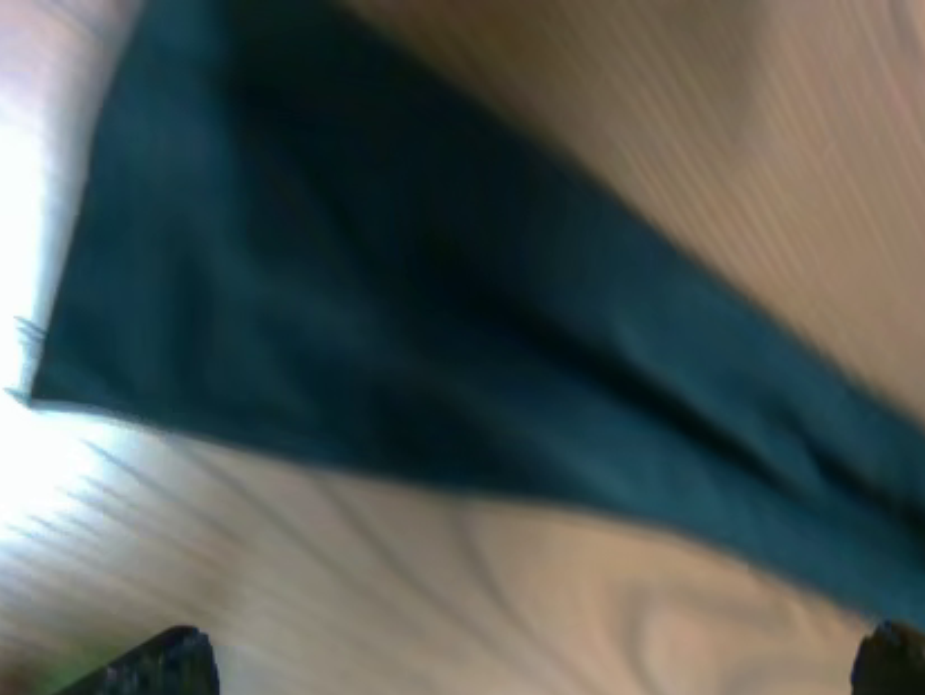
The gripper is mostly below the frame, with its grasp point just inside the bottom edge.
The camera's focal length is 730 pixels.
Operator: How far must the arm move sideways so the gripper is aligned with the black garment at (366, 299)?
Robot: Roughly 51 millimetres left for the black garment at (366, 299).
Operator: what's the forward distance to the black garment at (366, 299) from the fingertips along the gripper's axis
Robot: 138 millimetres in the pointing direction.
